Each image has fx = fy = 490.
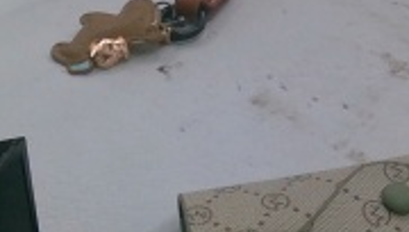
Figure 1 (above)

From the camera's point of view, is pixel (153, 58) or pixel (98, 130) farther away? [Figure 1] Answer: Pixel (153, 58).
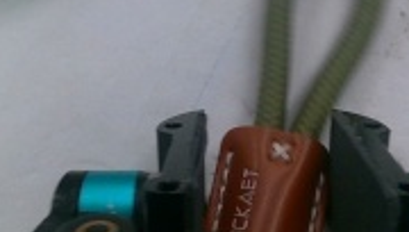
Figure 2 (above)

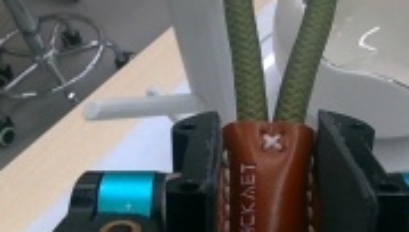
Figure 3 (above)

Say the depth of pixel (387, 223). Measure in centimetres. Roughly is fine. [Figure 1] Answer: 14 centimetres.
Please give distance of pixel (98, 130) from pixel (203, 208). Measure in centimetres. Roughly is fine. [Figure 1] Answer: 8 centimetres.
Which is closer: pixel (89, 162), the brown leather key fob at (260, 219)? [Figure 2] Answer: The brown leather key fob at (260, 219).
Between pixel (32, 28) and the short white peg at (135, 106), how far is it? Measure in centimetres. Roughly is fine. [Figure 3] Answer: 112 centimetres.
